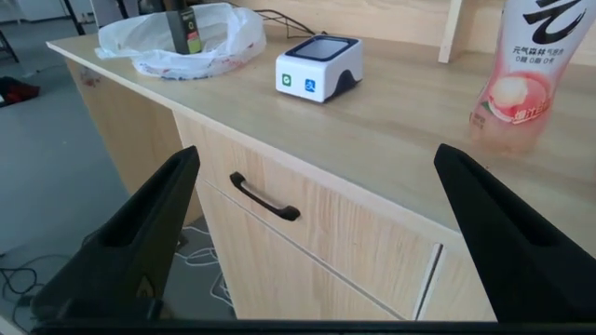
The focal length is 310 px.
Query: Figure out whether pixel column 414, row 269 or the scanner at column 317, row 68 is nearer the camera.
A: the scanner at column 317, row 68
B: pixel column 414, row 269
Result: B
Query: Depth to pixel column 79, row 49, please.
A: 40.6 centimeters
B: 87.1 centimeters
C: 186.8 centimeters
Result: B
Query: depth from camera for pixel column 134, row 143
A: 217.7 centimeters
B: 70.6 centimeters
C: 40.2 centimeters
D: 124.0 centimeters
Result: D
